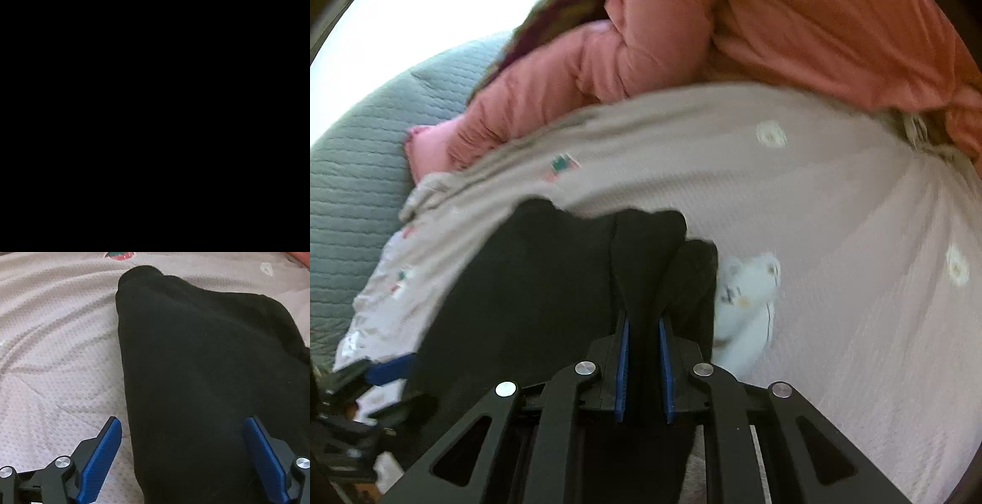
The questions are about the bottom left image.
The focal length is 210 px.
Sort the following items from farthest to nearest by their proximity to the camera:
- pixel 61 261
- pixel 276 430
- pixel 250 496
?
pixel 61 261, pixel 276 430, pixel 250 496

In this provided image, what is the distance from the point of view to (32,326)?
0.22 m

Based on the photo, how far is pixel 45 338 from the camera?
8.28 inches

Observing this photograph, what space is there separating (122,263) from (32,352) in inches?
7.31

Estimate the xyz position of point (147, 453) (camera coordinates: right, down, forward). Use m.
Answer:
(-0.005, 0.044, 0.120)

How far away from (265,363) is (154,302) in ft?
0.34

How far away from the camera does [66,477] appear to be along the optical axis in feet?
0.23

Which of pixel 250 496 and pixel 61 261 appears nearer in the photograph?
pixel 250 496

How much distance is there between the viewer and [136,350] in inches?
6.05

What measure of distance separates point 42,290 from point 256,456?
293 mm

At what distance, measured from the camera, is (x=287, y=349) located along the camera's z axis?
0.17 metres

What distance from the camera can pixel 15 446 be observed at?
0.14 metres

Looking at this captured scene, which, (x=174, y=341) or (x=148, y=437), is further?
(x=174, y=341)

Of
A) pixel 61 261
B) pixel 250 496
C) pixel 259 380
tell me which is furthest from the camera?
pixel 61 261

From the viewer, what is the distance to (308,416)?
125 mm

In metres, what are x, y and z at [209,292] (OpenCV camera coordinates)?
(0.055, -0.089, 0.204)

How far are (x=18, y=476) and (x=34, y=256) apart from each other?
1.221 feet

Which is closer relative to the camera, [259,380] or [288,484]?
[288,484]

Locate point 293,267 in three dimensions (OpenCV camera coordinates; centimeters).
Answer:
(31.4, -25.6, 36.5)

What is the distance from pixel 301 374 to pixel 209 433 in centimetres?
10.0

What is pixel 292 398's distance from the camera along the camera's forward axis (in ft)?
0.43

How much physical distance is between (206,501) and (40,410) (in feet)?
0.49

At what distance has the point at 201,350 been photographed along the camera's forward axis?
0.14 metres
